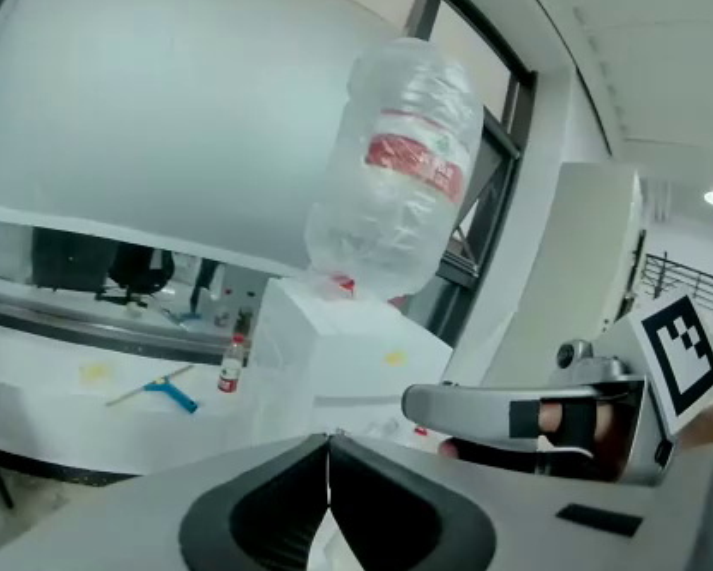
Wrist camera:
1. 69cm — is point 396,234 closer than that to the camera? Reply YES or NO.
YES.
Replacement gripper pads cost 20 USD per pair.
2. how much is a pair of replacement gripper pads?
A pair of replacement gripper pads costs 20 USD.
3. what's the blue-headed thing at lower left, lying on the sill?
A small squeegee or scraper
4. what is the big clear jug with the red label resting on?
A white box-shaped object
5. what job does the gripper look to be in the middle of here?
Probably tidying or cleaning near a window
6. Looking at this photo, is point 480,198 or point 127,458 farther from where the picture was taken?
point 480,198
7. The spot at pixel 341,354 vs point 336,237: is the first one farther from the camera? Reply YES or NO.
NO.
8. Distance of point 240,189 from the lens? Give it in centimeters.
83.2
